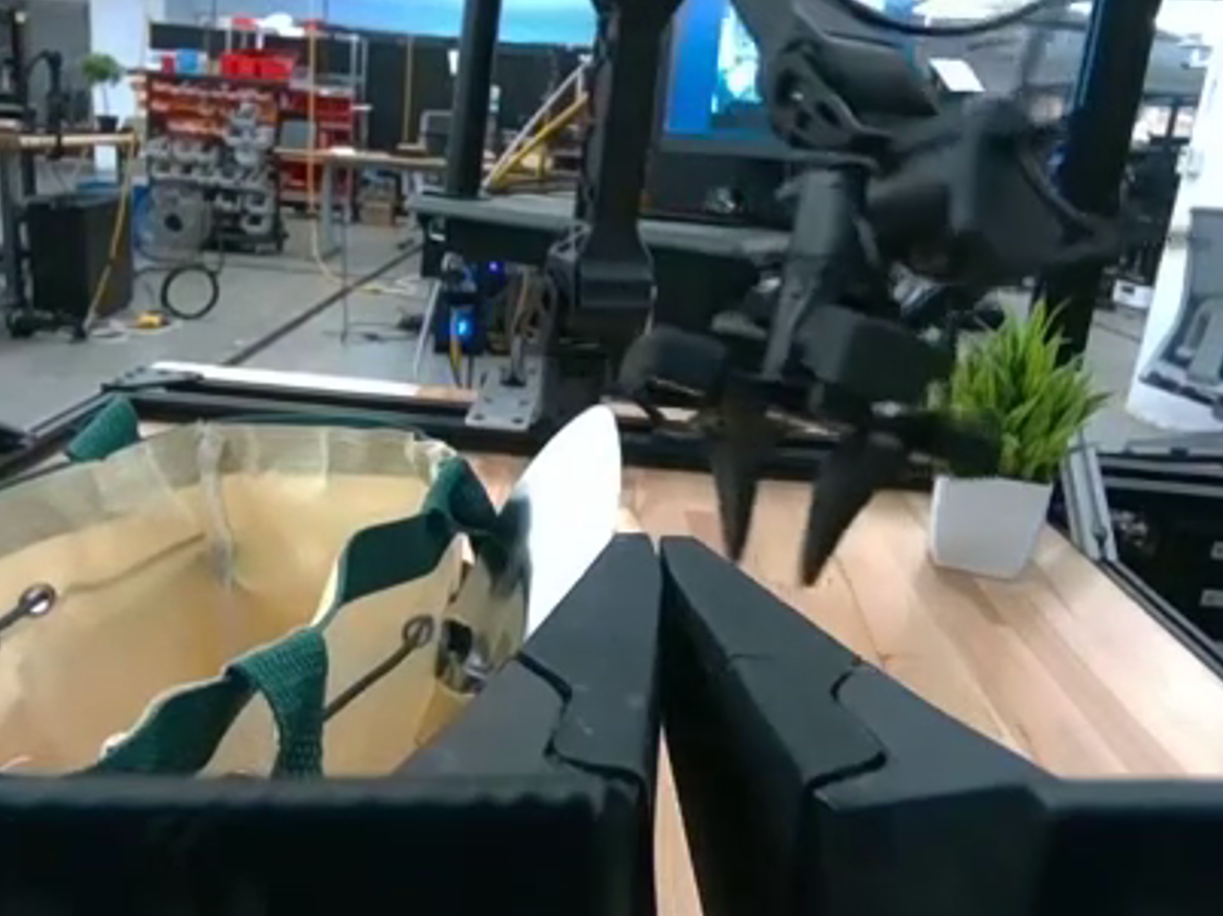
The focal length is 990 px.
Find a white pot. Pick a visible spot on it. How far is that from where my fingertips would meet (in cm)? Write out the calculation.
Where the fingertips would meet: pixel (659, 577), depth ≈ 11.0 cm
White pot: pixel (990, 512), depth ≈ 50.9 cm
Ahead = object depth − fingertip depth = 50.9 − 11.0 = 39.9 cm
Right of the fingertips ≈ 20.9 cm
Down from the fingertips ≈ 3.7 cm
Distance = √(ahead² + right² + down²) = √(39.9² + 20.9² + 3.7²) = 45.2 cm
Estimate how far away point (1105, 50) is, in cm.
65.3
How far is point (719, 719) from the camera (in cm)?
7.9
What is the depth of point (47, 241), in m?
3.356
